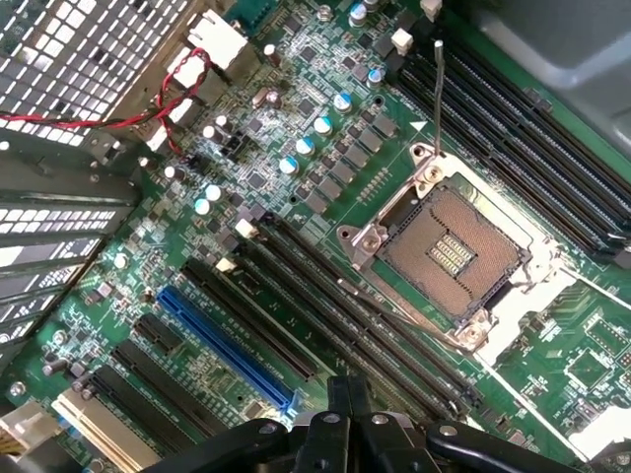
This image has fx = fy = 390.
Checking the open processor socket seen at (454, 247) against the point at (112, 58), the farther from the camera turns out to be the open processor socket seen at (454, 247).
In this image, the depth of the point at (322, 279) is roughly 8 inches.
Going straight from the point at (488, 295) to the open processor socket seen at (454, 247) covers 1 inch.
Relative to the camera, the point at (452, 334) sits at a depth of 8 inches.
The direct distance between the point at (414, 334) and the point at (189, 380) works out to 5 inches.
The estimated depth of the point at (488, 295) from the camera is 8 inches.
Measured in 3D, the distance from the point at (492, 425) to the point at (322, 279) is 5 inches.
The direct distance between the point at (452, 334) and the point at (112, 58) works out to 8 inches.
